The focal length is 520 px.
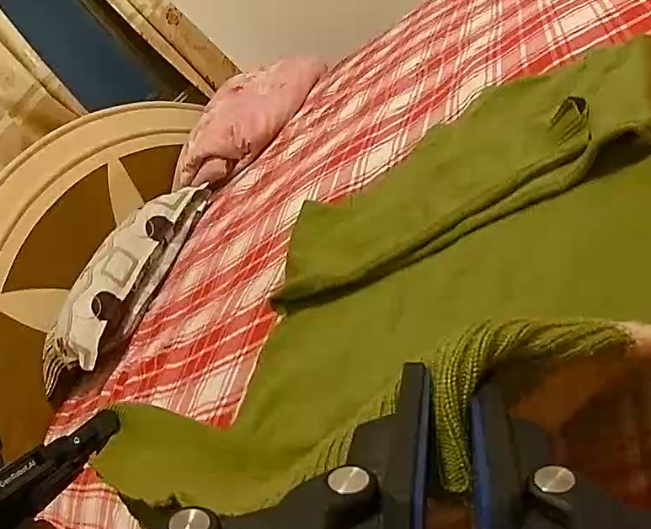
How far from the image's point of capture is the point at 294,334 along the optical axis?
0.501m

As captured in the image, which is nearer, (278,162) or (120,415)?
(120,415)

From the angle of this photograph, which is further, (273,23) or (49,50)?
(273,23)

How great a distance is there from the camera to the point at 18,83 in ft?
4.737

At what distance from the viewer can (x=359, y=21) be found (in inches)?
83.87

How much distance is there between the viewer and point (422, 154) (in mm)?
575

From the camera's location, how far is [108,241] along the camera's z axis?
121.4 centimetres

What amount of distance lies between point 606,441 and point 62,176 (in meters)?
1.595

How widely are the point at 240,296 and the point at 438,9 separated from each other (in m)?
0.905

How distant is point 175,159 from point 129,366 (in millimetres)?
1046

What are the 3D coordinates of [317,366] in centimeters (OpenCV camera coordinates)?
(-0.8, 8.5, 43.3)

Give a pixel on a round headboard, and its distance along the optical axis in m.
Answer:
(42, 269), 1.303 m

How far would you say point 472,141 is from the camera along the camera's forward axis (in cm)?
49.3

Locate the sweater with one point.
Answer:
[505, 219]

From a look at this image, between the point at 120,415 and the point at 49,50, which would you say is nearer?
the point at 120,415

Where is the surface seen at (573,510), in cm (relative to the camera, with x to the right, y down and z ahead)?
(3.5, 3.8, 6.5)

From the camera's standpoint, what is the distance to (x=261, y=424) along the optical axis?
0.441 meters

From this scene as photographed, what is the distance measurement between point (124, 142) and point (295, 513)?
1774 mm

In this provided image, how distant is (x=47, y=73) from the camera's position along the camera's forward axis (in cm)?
151.2
